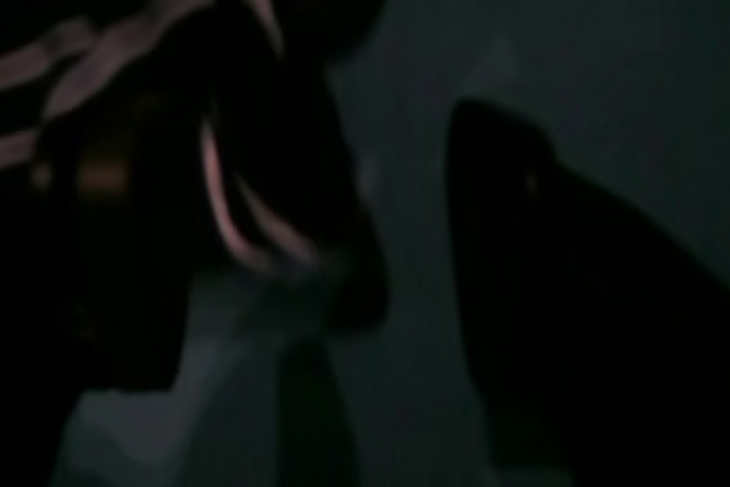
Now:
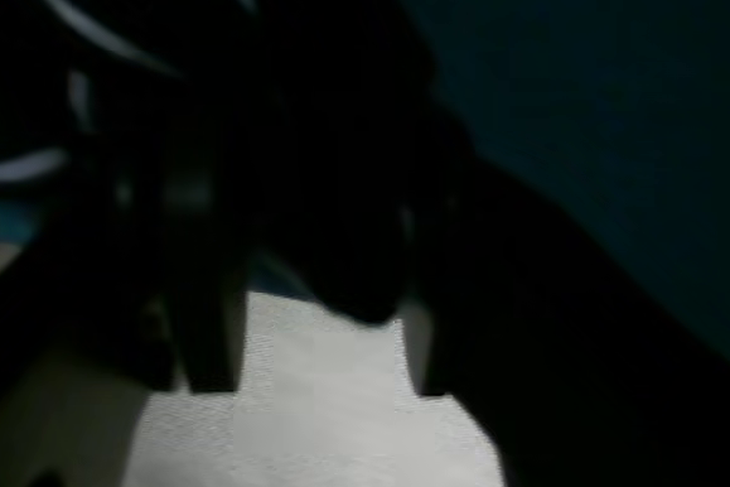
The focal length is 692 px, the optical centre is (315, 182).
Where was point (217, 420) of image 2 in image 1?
out of view
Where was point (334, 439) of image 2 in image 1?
out of view
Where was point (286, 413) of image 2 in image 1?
out of view
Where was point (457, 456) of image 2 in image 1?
out of view
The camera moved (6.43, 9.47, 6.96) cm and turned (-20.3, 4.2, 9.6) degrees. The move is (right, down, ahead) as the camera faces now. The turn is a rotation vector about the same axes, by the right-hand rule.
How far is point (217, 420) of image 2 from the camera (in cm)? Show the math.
Match in image 1: out of view, so can't triangulate
Depth by eye ≈ 127.0 cm
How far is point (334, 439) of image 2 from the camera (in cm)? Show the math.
Match in image 1: out of view, so can't triangulate
Depth by eye ≈ 117.2 cm
